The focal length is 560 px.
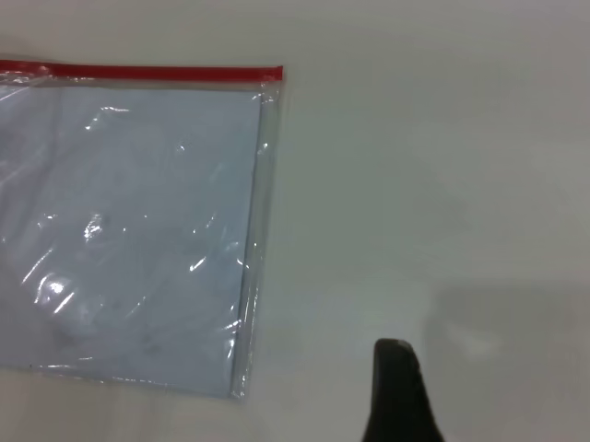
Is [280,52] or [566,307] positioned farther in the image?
[280,52]

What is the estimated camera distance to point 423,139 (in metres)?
0.387

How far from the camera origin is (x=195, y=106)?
0.423 metres

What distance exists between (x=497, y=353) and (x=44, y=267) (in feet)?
1.068

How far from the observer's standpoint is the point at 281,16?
42.2 centimetres

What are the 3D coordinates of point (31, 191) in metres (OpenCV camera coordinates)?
(-0.199, -0.027, 0.437)

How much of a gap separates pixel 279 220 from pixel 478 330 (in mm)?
150

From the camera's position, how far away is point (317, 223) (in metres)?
0.392

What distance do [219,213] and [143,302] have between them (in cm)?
8.5

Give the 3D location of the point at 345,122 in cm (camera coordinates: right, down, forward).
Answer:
(3.9, -7.4, 40.0)

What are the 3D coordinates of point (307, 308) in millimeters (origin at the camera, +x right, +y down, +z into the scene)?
(12, 57, 383)

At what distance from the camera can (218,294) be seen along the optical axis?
396mm

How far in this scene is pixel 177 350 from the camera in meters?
0.395

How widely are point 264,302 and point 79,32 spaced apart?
0.263 meters

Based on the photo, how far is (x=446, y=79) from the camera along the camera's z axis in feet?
1.282

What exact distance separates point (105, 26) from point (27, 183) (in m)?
0.138

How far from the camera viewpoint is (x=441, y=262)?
1.219ft

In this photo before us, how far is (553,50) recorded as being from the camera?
0.378 meters

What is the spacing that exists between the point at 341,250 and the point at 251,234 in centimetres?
6.6
